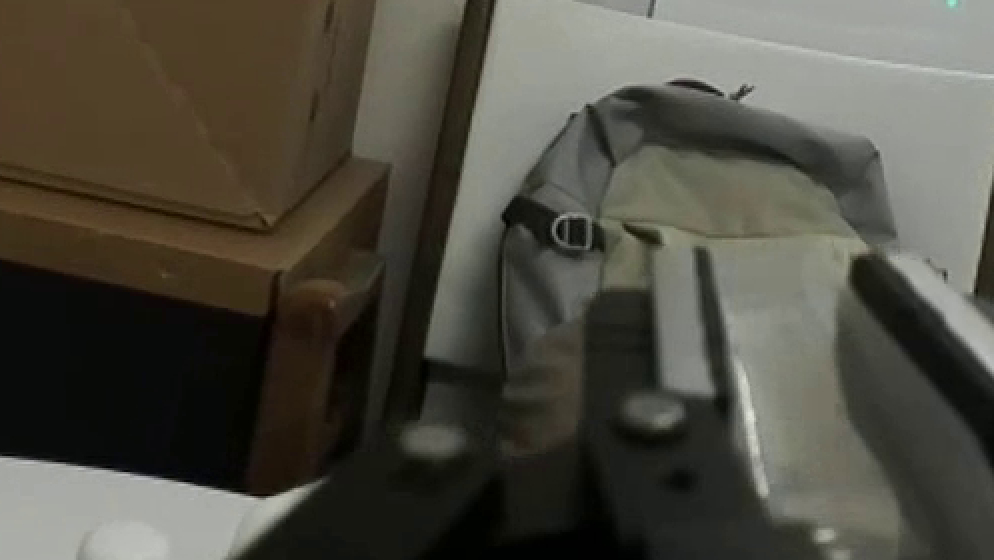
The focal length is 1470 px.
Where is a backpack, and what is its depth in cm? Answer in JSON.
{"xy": [679, 167], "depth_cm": 105.2}
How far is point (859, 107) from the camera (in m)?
1.091
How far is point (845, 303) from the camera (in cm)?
16.8
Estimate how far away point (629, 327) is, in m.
0.151
